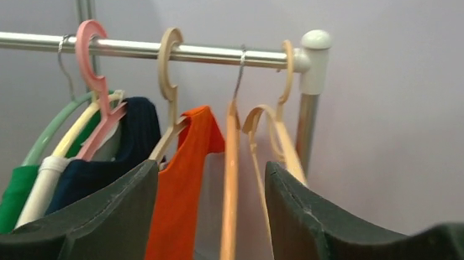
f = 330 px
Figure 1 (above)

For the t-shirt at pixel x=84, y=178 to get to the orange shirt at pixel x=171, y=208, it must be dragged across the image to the right.
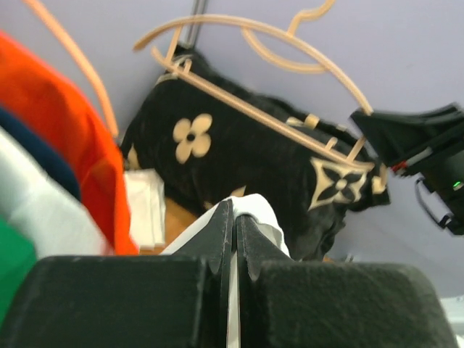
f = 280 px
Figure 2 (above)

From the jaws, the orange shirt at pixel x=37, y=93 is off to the left as seen in the photo.
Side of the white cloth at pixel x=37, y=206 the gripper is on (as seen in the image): right
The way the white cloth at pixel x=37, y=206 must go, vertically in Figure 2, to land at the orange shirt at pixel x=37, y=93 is up.
